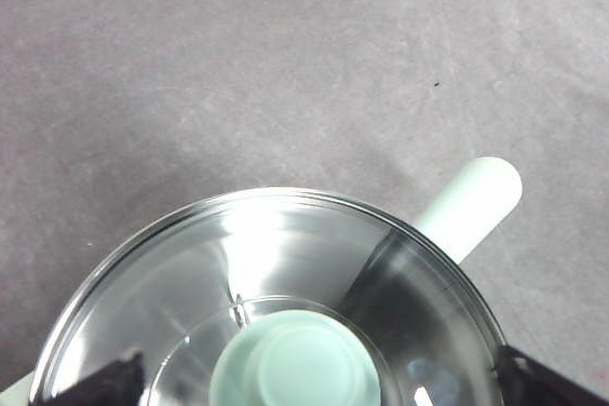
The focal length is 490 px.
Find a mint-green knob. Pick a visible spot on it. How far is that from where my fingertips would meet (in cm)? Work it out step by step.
Where the fingertips would meet: at (325, 363), depth: about 12.3 cm
Mint-green knob: at (295, 396), depth: about 11.9 cm
Ahead = object depth - fingertip depth = 11.9 - 12.3 = -0.4 cm
Right of the fingertips: about -0.7 cm
Down from the fingertips: about 0.7 cm
Straight-line distance = sqrt(ahead^2 + right^2 + down^2) = sqrt((-0.4)^2 + (-0.7)^2 + 0.7^2) = 1.1 cm
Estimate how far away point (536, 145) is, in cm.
40.7
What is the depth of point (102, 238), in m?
0.32
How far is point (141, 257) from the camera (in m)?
0.17
